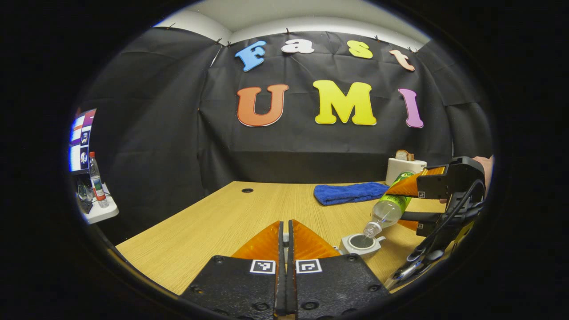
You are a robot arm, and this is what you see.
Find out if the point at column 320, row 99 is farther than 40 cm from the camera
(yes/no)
Yes.

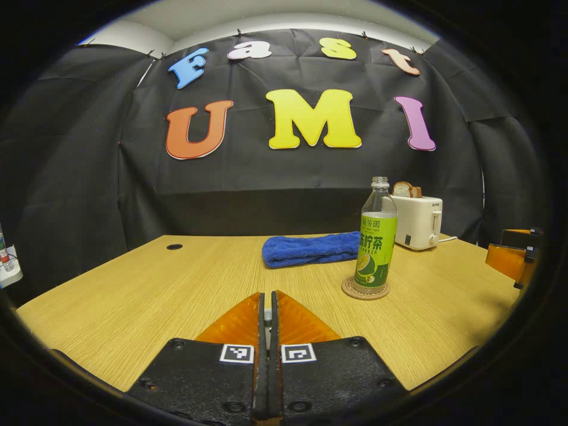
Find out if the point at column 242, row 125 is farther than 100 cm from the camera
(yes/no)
No.

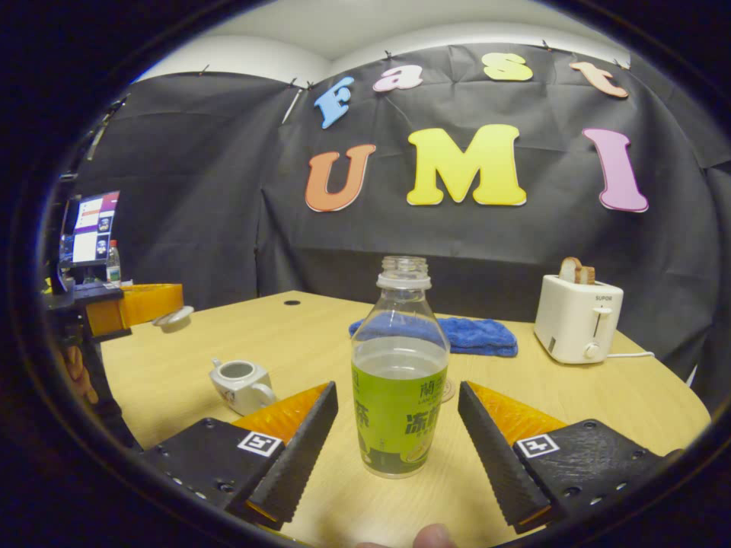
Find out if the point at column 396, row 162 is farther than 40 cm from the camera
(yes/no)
Yes.

